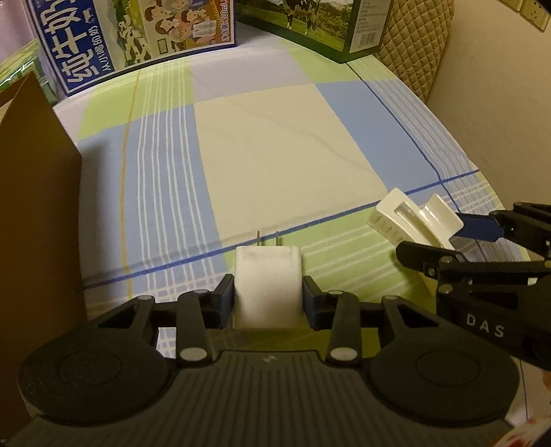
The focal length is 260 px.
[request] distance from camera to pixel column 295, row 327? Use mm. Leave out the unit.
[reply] 135
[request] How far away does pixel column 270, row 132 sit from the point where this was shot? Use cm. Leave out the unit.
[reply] 23.8
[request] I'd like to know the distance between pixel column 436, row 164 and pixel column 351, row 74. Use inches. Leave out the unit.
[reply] 6.8
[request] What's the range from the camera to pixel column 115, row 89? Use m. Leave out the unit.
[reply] 0.277
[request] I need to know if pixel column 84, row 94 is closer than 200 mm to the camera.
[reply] No
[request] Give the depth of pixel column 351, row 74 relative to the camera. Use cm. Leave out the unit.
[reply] 30.4
